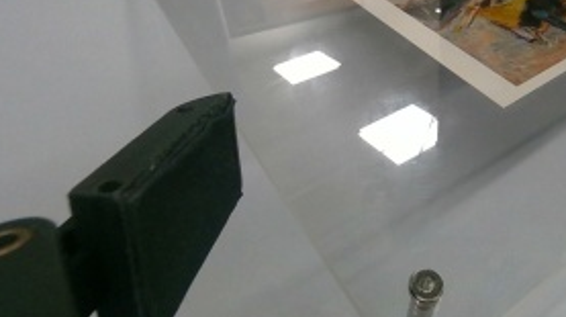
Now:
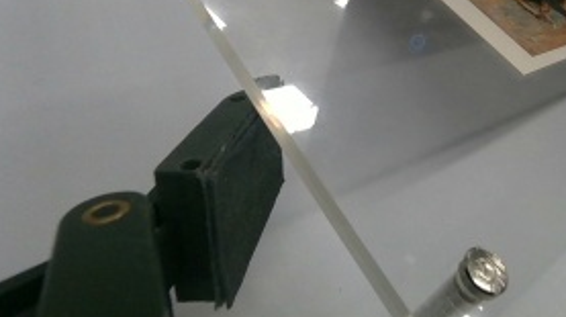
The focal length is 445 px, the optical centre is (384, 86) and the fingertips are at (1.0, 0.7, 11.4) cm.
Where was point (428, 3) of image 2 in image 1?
[419, 62]
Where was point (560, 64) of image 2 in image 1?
[549, 84]
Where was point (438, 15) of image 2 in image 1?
[427, 70]
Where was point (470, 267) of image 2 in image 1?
[415, 287]
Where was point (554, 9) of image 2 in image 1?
[554, 25]
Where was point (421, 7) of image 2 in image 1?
[413, 67]
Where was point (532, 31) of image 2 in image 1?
[522, 59]
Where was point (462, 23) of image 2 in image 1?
[449, 72]
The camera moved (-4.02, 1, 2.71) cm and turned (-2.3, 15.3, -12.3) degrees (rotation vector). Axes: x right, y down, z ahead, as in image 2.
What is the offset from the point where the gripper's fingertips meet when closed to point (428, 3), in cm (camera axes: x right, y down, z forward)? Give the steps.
In image 1: (419, 62)
Lens distortion: small
With the camera's turn undone = (419, 62) rotated by (2.3, -15.3, 12.3) degrees = (306, 39)
Shift in x = 306 - 428 = -122 px
Pixels from centre = 306 - 384 = -78 px
Depth = (focal length * move right - pixels from centre * move ahead) / shift = (445 * (-4.02) - (-78) * 2.71) / (-122) = (-1788.9 - (-211.38)) / (-122) = -1577.52 / (-122) = 12.9 cm
Right of the camera = (x - centre x) * depth / focal length = (428 - 384) * 12.9 / 445 = 1.3 cm
Down from the camera = (y - centre y) * depth / focal length = (3 - 86) * 12.9 / 445 = -2.4 cm
Offset = (right, down, depth) - fingertips = (1.3, -2.4, 12.9) - (1.0, 0.7, 11.4) = (0.3, -3.1, 1.5) cm
Between the fingers? no
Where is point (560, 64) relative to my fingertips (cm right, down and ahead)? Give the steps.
In image 1: (549, 84)
Lens distortion: small
With the camera's turn undone = (549, 84) rotated by (2.3, -15.3, 12.3) degrees = (423, 88)
Shift in x = 423 - 560 = -137 px
Pixels from centre = 423 - 384 = 39 px
Depth = (focal length * move right - pixels from centre * move ahead) / shift = (445 * (-4.02) - 39 * 2.71) / (-137) = (-1788.9 - 105.69) / (-137) = -1894.59 / (-137) = 13.8 cm
Right of the camera = (x - centre x) * depth / focal length = (560 - 384) * 13.8 / 445 = 5.5 cm
Down from the camera = (y - centre y) * depth / focal length = (64 - 86) * 13.8 / 445 = -0.7 cm
Offset = (right, down, depth) - fingertips = (5.5, -0.7, 13.8) - (1.0, 0.7, 11.4) = (4.5, -1.4, 2.4) cm
Between the fingers? no
